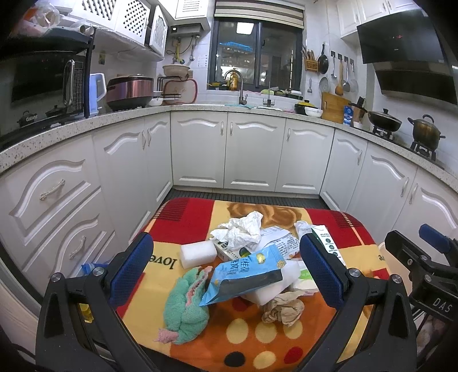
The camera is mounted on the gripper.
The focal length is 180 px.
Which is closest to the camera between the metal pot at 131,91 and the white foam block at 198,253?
the white foam block
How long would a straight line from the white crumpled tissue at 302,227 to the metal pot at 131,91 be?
~111.3 centimeters
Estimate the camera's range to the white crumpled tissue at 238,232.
~29.5 centimeters
